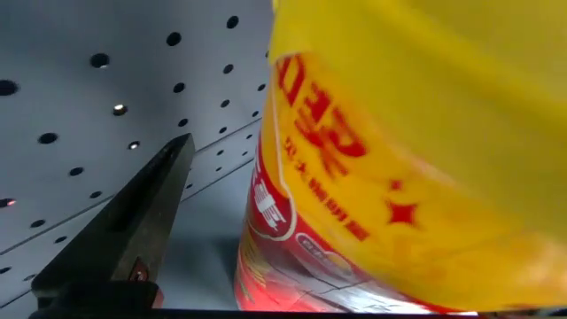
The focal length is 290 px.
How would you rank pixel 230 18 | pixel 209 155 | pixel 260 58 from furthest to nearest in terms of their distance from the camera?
pixel 209 155 → pixel 260 58 → pixel 230 18

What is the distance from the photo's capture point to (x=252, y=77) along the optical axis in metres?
0.140

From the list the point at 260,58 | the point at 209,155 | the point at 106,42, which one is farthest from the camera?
the point at 209,155

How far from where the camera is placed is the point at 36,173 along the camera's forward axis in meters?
0.103

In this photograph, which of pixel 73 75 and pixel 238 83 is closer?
pixel 73 75

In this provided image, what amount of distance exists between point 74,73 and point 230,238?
0.485 feet

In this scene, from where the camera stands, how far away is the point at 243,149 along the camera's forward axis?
0.655 feet

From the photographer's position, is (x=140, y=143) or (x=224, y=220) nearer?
(x=140, y=143)

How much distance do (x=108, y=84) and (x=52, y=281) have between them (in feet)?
0.192

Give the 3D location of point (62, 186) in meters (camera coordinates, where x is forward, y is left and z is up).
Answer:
(0.115, 0.086, -0.009)

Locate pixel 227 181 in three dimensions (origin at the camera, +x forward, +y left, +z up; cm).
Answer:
(21.7, 3.9, -1.2)

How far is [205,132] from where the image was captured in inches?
6.00

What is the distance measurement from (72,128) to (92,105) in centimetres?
1.1

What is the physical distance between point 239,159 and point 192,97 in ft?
0.290

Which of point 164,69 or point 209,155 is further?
point 209,155

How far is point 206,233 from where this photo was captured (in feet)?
0.661

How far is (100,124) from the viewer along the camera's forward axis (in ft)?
0.339

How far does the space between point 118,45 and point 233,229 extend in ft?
0.487

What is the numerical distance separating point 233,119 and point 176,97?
0.045 metres

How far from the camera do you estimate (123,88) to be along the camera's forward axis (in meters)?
0.097

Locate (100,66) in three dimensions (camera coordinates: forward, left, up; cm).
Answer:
(8.7, 5.4, 2.9)

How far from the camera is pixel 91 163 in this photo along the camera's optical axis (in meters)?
0.115

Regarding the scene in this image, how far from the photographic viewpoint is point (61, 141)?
0.324 ft
